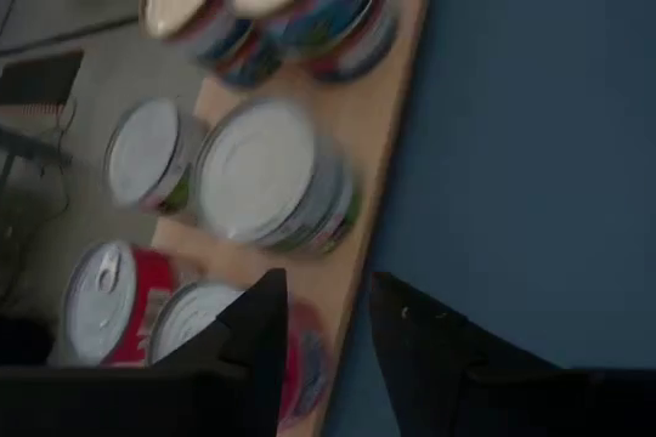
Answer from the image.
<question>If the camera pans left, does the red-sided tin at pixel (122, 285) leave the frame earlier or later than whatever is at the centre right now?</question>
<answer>later</answer>
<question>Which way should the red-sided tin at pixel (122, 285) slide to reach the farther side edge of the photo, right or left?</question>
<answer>right</answer>
